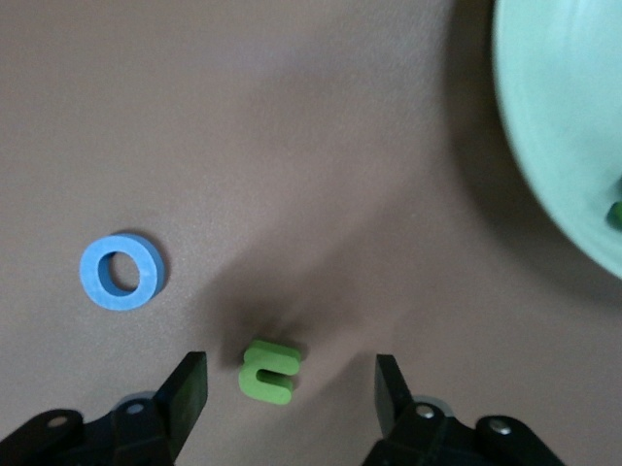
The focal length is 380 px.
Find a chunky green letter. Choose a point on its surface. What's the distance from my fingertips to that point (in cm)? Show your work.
Where the fingertips would meet: at (290, 379), depth ≈ 16.4 cm
Chunky green letter: at (269, 369), depth ≈ 16.1 cm
Forward = object depth − fingertip depth = 16.1 − 16.4 = -0.3 cm
Right of the fingertips ≈ -0.9 cm
Down from the fingertips ≈ -0.6 cm
Straight-line distance = √(forward² + right² + down²) = √((-0.3)² + (-0.9)² + (-0.6)²) = 1.1 cm
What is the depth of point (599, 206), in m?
0.152
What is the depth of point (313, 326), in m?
0.166
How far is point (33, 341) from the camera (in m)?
0.168
